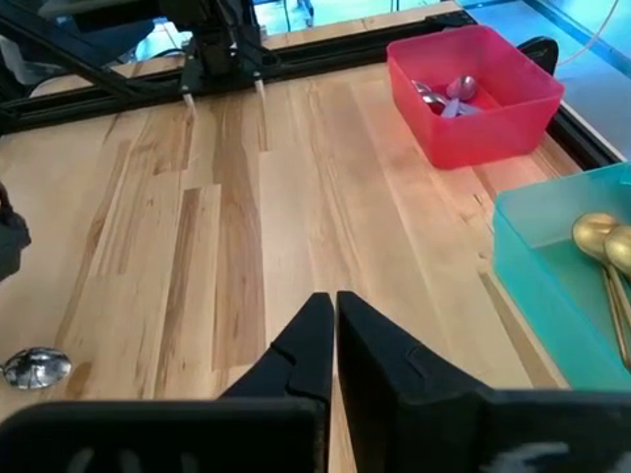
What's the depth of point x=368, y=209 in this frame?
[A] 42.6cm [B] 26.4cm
A
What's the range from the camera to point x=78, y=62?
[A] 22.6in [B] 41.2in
A
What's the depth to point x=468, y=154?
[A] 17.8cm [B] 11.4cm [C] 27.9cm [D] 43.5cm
D
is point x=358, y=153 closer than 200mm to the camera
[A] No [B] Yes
A
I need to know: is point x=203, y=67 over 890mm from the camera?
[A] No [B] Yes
A
